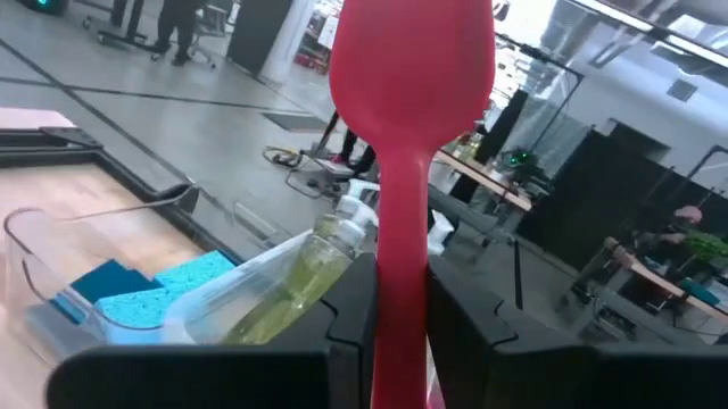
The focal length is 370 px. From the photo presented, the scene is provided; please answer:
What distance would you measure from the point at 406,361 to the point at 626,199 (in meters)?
4.879

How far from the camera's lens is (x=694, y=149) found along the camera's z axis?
3796mm

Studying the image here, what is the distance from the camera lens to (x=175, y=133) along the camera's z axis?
3186 millimetres

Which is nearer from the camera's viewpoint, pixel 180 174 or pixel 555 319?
pixel 180 174

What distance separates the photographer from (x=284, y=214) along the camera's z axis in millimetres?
2801

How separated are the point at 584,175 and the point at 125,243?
4.634 metres

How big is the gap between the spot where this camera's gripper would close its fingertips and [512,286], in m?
3.775

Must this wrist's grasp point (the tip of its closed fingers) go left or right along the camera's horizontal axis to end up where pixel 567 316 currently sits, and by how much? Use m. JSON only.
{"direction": "right", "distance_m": 1.920}

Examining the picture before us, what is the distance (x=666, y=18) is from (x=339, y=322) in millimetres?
4980

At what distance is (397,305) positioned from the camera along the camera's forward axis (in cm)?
9.3

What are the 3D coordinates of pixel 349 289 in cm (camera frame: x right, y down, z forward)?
(-0.3, 1.8, 8.1)

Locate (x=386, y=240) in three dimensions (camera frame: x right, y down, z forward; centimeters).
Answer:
(0.6, 0.9, 9.9)

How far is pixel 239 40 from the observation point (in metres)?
5.297

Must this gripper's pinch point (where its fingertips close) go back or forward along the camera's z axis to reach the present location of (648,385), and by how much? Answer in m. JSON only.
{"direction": "back", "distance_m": 0.073}

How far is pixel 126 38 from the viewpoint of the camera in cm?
463.4

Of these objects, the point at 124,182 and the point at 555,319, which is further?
the point at 555,319

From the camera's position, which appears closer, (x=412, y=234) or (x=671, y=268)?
(x=412, y=234)

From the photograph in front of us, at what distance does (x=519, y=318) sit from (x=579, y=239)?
16.100ft

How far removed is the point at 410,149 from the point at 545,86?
461.2 cm

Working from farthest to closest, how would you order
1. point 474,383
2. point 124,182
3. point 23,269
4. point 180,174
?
point 180,174, point 124,182, point 23,269, point 474,383

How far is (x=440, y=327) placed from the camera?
0.085 metres

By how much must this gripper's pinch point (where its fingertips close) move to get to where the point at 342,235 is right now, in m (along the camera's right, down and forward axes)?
(-0.031, 0.010, 0.251)

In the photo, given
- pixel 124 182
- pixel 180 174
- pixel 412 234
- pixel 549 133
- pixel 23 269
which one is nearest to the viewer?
pixel 412 234

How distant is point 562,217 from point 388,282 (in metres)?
4.819

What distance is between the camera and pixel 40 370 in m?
0.325

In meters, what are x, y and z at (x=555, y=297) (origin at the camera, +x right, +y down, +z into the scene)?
(1.975, 0.936, 3.786)

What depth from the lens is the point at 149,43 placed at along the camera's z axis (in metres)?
4.712
